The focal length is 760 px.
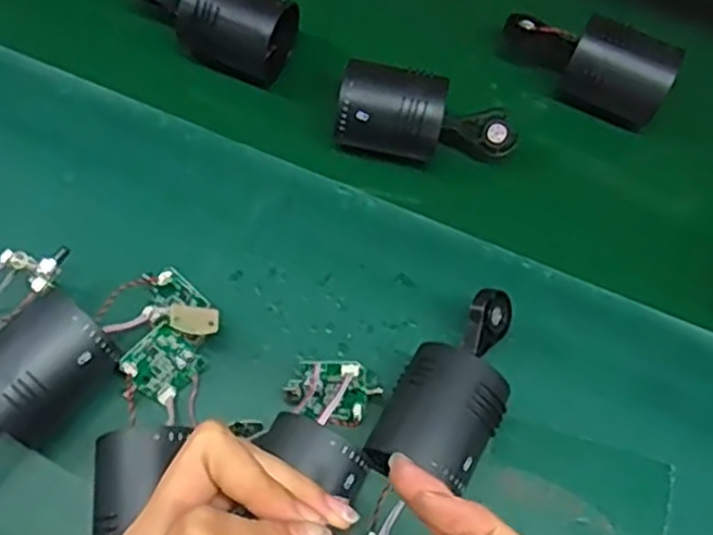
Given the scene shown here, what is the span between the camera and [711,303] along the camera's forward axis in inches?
20.43

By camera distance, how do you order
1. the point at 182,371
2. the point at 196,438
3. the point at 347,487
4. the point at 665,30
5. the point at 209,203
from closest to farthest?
the point at 196,438
the point at 347,487
the point at 182,371
the point at 209,203
the point at 665,30

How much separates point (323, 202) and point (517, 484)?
20.4cm

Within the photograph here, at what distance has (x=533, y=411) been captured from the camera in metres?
0.435

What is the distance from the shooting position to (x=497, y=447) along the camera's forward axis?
0.423 metres

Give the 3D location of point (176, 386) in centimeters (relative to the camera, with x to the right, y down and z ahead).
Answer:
(-9.9, 6.5, 41.8)

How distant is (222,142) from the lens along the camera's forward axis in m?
0.502

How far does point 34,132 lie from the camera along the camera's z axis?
1.613 ft

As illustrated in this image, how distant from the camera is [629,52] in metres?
0.505

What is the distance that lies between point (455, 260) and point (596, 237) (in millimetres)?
145

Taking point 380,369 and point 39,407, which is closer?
point 39,407

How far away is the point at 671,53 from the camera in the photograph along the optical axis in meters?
0.500

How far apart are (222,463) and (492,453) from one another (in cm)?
22.4

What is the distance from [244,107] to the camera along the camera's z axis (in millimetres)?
639

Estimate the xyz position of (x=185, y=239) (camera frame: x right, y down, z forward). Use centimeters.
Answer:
(-10.5, -1.7, 46.9)

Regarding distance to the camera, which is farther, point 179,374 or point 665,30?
point 665,30

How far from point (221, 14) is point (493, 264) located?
24.0 cm

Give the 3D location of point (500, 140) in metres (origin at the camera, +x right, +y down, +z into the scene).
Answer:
(0.094, -0.082, 0.498)

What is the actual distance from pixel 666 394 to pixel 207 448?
1.021 feet

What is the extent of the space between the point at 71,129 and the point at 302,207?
0.524ft

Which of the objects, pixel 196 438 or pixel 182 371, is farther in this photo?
pixel 182 371

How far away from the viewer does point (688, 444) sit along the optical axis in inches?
17.16

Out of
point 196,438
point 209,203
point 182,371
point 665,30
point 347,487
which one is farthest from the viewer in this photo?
point 665,30
